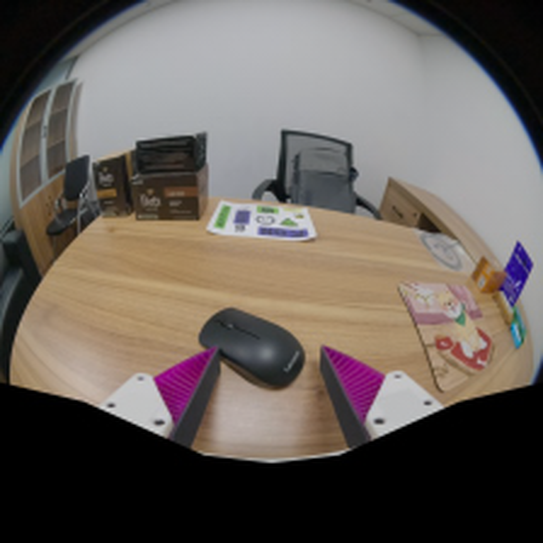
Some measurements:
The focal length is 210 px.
How far does the camera sit from the spot at pixel (241, 439)? Use inches. Number only.
5
the depth at the spot at pixel (272, 318)? Use inches. Number only.
10
How far does the spot at pixel (224, 95) lie from the point of view of this shot? Use inches. Number only.
41
Tell me the distance between the spot at pixel (272, 318) and the spot at pixel (401, 170). Use inches. Number only.
69
In this picture, how far from the camera is the spot at pixel (401, 170)? Use inches. Number only.
53
